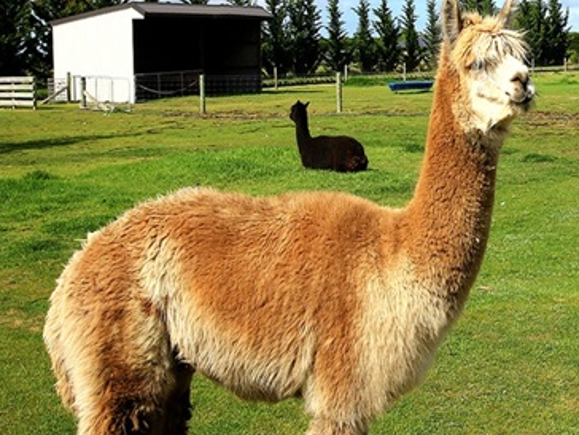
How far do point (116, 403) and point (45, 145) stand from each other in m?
21.9

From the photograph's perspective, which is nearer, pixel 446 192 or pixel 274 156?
pixel 446 192

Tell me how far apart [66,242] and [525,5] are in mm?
59917

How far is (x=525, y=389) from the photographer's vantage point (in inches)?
264

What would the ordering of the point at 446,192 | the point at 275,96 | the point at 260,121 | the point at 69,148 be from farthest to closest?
1. the point at 275,96
2. the point at 260,121
3. the point at 69,148
4. the point at 446,192

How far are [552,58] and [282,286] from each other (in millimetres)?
71639

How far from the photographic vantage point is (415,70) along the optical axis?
66565 millimetres

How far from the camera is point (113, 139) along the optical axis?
26250 mm

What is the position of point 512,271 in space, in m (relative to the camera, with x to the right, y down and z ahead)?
(2.54, 0.62, 10.21)

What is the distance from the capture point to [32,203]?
575 inches

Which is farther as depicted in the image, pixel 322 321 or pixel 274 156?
pixel 274 156

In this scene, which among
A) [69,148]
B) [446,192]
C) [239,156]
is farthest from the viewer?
[69,148]

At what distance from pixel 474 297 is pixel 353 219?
5.22 m

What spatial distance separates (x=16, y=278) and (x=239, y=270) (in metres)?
6.96

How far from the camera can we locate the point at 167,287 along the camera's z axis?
421cm

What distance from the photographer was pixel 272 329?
4151 mm

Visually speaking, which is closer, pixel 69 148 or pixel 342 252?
pixel 342 252

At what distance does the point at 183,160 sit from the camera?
17276mm

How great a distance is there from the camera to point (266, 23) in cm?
6380

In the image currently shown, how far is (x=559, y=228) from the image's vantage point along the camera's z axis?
1227 cm

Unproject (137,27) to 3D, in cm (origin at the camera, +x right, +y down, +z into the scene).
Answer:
(-767, -963, 4744)

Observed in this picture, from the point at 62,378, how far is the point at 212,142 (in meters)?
20.2

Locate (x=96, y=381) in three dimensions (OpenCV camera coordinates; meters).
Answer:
(-0.85, 0.72, 4.12)
